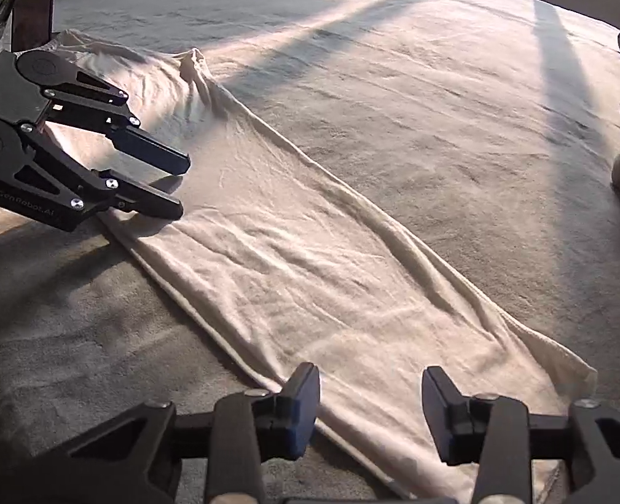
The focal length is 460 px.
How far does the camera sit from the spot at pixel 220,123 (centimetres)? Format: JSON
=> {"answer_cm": 36.4}
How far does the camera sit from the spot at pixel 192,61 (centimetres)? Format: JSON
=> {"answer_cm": 45.8}
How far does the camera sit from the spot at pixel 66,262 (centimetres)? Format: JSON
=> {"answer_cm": 24.2}
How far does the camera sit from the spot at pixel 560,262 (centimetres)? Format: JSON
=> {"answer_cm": 25.7}
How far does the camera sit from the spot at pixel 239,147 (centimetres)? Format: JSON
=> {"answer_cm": 33.5}
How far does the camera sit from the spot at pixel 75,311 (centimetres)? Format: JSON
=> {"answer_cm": 21.5}
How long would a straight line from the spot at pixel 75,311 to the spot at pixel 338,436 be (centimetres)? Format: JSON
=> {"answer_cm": 14.7}
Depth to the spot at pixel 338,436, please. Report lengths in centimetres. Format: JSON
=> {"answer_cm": 17.2}
